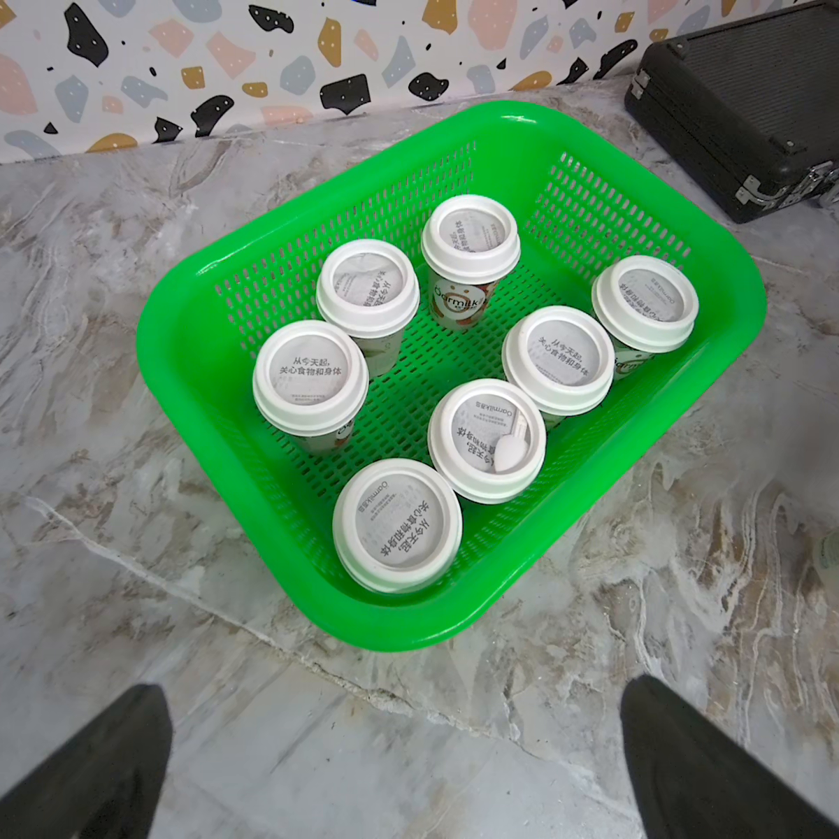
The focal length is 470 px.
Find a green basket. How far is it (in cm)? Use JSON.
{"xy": [493, 116], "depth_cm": 38.1}
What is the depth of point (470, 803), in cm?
27.3
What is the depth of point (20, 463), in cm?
34.0
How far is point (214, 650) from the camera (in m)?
0.298
